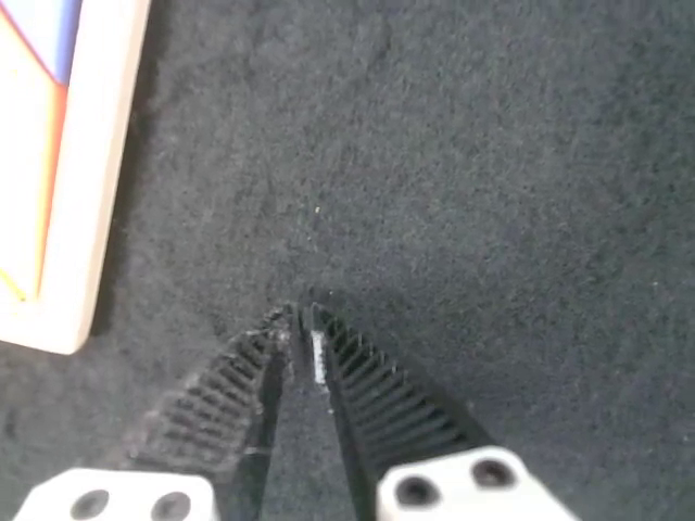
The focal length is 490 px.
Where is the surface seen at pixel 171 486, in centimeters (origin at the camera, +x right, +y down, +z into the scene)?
(-2.6, 3.5, 7.5)

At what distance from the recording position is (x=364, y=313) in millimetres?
124

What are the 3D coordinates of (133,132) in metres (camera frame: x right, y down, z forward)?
(-0.047, -0.027, 0.112)

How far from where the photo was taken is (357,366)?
0.104 meters

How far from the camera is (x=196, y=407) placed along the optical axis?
9.2 cm

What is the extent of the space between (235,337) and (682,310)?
0.376 feet

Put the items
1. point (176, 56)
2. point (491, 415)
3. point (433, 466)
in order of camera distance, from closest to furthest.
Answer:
1. point (433, 466)
2. point (176, 56)
3. point (491, 415)

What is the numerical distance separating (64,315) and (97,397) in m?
0.026

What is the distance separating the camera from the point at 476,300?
12.4cm

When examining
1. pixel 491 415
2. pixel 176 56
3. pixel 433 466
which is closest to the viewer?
pixel 433 466

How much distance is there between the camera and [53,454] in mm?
131

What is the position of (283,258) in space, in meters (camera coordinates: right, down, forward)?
(-0.014, 0.001, 0.120)

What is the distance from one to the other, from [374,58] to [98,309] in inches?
3.51

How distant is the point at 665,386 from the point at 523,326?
1.71 inches

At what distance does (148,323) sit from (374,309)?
5.6cm

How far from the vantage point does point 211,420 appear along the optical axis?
0.090m

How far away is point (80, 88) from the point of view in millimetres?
105

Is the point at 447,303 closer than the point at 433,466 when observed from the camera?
No

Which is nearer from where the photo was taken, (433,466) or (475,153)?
(433,466)

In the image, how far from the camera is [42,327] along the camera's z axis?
11.5cm

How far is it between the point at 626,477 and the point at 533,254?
72mm

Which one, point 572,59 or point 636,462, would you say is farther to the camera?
point 636,462

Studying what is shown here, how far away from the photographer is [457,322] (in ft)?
0.413
